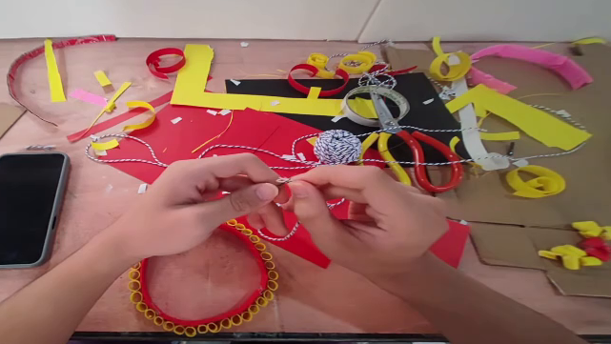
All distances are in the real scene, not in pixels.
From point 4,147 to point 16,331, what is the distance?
11.30 inches

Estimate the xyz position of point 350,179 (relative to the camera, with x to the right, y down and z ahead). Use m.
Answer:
(0.023, 0.005, 0.190)

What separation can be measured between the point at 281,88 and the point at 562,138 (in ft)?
1.230

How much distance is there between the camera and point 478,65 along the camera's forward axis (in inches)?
25.09

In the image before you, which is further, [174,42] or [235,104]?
[174,42]

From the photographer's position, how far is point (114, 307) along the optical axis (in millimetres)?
231

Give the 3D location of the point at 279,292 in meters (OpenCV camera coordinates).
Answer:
(-0.024, 0.148, 0.289)

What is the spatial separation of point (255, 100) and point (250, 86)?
0.149 ft

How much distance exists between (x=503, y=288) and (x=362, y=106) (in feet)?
1.020

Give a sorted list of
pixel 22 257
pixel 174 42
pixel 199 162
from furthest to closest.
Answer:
pixel 174 42
pixel 22 257
pixel 199 162

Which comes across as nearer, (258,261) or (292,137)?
(258,261)

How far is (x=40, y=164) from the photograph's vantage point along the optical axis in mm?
266

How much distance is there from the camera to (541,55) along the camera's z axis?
635mm

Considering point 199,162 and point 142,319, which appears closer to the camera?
point 199,162

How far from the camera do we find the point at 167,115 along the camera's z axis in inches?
14.83

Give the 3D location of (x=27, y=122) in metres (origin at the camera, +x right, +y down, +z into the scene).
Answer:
(-0.353, -0.088, 0.304)

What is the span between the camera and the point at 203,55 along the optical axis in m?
0.466

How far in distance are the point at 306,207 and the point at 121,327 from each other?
0.217m

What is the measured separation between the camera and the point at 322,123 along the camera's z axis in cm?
44.5

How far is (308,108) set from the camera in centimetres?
45.1

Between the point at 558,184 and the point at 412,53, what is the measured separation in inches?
13.07

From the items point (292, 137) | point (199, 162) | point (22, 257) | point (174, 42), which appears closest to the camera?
point (199, 162)

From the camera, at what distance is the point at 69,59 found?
394 millimetres
